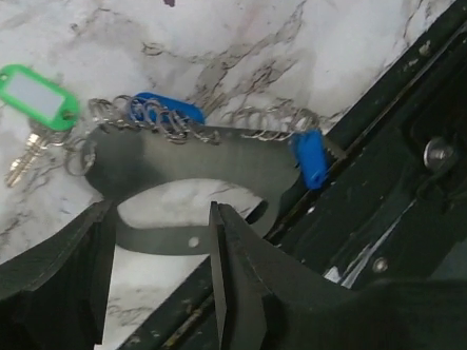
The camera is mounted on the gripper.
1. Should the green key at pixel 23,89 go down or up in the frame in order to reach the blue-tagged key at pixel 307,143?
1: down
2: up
1
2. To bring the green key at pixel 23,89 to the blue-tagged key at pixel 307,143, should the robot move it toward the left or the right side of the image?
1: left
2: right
2
